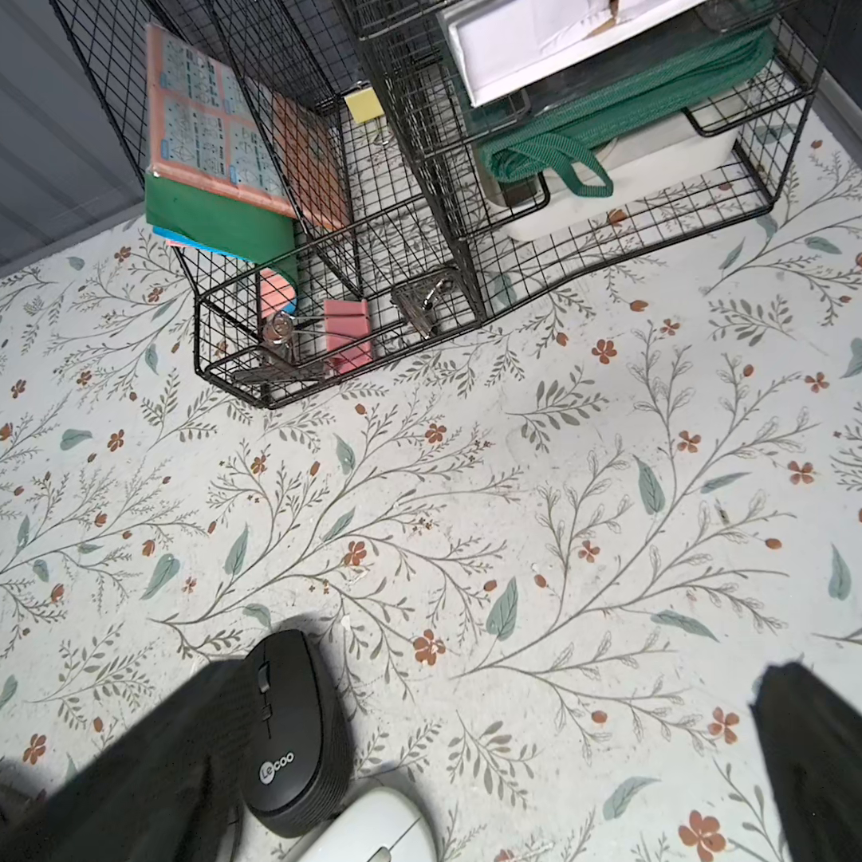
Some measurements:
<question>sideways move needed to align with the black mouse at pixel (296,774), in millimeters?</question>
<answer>Maybe 118 mm left.</answer>
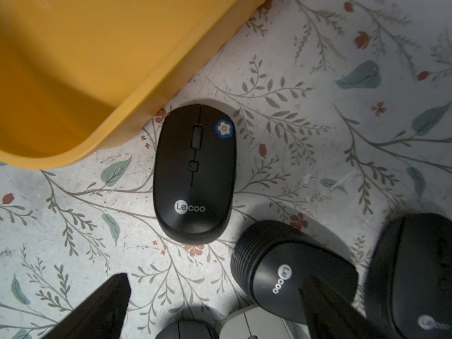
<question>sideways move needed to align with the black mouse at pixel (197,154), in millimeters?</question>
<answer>Maybe 15 mm left.</answer>
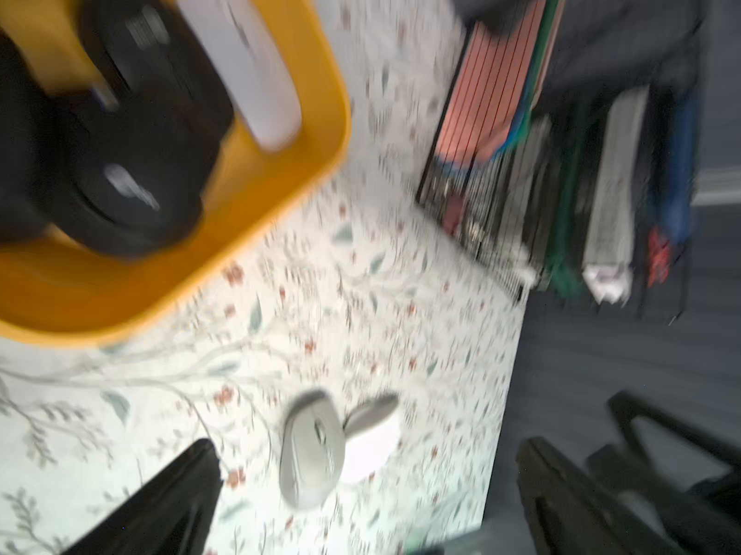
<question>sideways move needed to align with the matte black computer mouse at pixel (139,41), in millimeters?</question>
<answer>Maybe 131 mm left.</answer>
